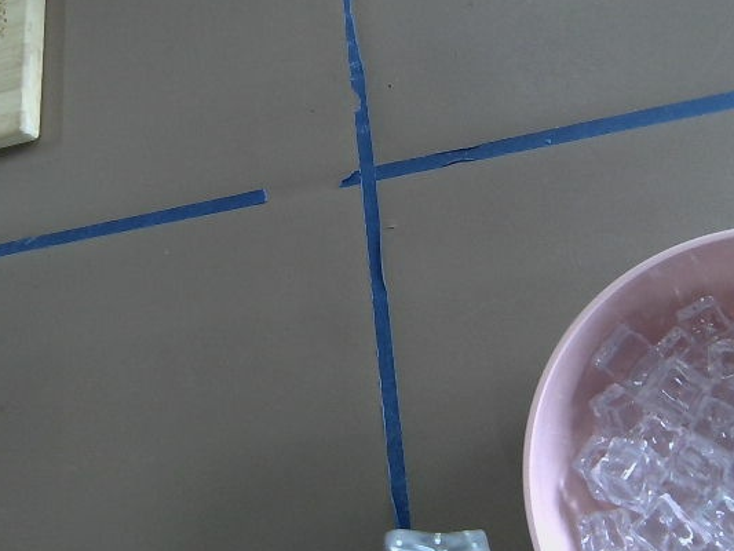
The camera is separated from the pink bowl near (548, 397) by 27.2 centimeters.
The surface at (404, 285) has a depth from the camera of 39.2 centimeters.
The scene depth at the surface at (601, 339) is 29.9 centimeters.
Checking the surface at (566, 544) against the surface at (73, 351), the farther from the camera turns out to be the surface at (73, 351).
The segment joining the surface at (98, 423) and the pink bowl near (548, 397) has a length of 31.0 centimeters.
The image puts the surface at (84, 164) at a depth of 48.0 centimeters.
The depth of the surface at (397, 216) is 40.1 centimeters.
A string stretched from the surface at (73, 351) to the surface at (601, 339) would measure 35.2 centimeters.
